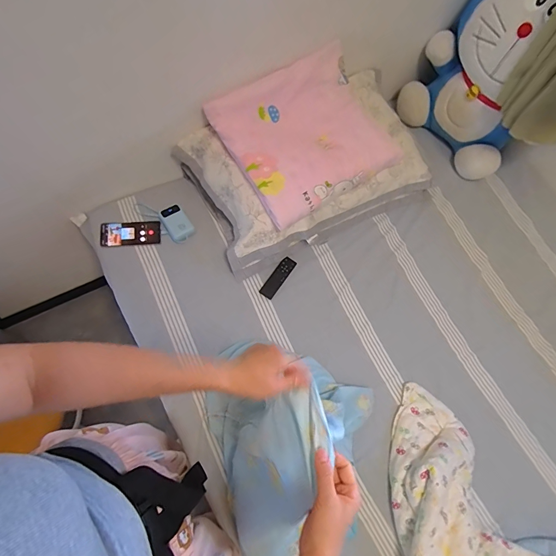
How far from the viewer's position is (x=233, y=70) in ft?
2.665

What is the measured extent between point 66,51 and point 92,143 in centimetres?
27.2

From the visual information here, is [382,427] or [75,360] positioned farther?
[382,427]

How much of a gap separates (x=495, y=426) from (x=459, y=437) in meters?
0.142

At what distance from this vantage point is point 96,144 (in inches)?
29.66

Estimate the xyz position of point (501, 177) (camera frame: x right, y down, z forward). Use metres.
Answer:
(0.750, -0.339, 1.211)

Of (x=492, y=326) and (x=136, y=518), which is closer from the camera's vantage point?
(x=136, y=518)

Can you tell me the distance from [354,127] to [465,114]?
44.0 centimetres

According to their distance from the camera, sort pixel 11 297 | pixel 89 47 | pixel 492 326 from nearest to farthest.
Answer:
1. pixel 89 47
2. pixel 492 326
3. pixel 11 297

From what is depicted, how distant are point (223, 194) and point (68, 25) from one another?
1.785ft

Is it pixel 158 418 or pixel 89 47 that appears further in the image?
pixel 158 418

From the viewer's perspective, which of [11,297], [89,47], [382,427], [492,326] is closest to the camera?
[89,47]

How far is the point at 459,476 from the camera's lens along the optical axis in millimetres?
844

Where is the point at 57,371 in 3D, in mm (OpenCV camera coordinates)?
(-229, 98, 375)

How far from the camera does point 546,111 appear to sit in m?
0.911

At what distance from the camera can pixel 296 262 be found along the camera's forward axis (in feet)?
3.436

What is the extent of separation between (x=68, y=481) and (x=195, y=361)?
0.604ft

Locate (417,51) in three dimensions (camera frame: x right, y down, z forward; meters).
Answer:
(0.423, -0.691, 1.097)

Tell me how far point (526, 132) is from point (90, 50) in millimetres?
1034

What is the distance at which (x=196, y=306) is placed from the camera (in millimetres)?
1011

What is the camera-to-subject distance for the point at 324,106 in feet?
3.090

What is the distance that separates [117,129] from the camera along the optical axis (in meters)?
0.745

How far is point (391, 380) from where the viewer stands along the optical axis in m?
0.959
